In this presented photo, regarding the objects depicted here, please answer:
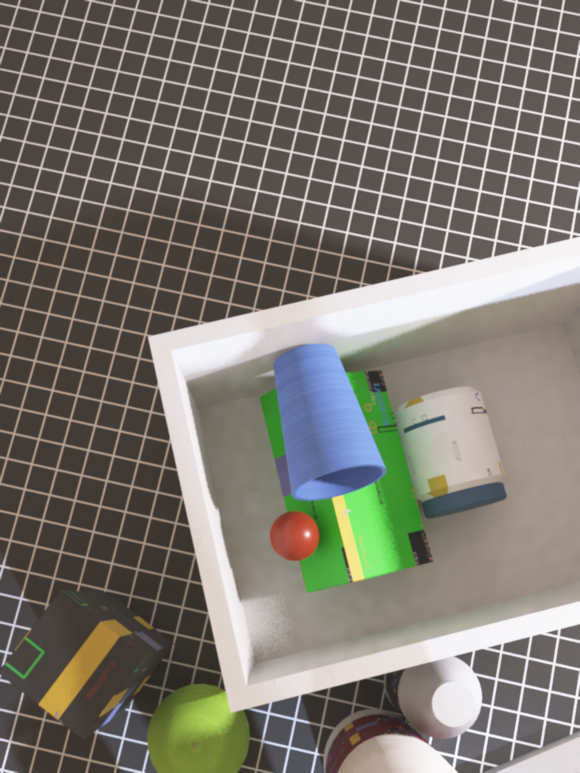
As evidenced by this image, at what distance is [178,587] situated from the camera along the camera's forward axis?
0.857m

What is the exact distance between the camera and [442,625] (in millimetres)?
739

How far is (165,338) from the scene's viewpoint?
678 millimetres

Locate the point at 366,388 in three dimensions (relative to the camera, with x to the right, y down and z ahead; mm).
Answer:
(66, 2, 830)

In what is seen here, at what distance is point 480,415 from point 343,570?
180mm

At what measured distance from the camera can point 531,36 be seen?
0.976m

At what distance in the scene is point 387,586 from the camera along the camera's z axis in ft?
2.806

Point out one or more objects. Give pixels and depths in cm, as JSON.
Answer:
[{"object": "jar", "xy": [450, 451], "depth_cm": 80.3}, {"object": "cup", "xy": [323, 426], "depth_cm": 70.9}]

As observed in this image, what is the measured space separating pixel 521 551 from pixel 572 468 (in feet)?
0.296

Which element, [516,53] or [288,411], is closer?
[288,411]

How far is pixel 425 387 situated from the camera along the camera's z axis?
89.4 centimetres

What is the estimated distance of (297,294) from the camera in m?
0.916

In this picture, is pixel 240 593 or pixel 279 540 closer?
pixel 279 540

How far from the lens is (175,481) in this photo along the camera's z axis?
877 mm

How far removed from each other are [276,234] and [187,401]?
0.841 feet

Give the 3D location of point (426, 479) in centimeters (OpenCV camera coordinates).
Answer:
(11.5, 7.9, 81.2)

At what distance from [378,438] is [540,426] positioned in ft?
0.554

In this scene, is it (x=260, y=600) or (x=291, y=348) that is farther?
(x=260, y=600)
